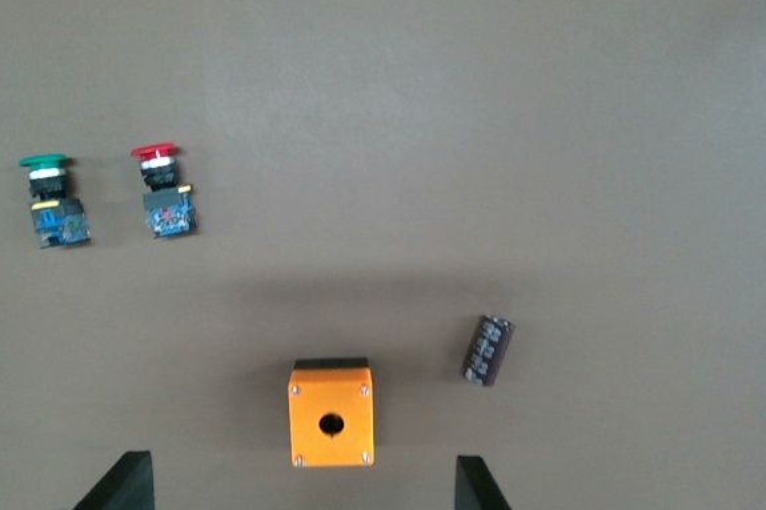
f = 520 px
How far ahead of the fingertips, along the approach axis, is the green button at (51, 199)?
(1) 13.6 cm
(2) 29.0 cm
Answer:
2
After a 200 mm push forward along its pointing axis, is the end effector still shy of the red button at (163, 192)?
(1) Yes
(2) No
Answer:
1
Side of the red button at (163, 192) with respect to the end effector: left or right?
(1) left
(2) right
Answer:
1
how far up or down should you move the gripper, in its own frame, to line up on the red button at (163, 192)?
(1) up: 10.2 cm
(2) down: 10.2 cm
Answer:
1
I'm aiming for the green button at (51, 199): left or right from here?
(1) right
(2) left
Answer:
2
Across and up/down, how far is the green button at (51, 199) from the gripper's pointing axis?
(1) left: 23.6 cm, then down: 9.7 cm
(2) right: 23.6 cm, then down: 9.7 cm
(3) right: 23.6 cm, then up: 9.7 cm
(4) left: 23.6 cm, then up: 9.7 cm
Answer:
4
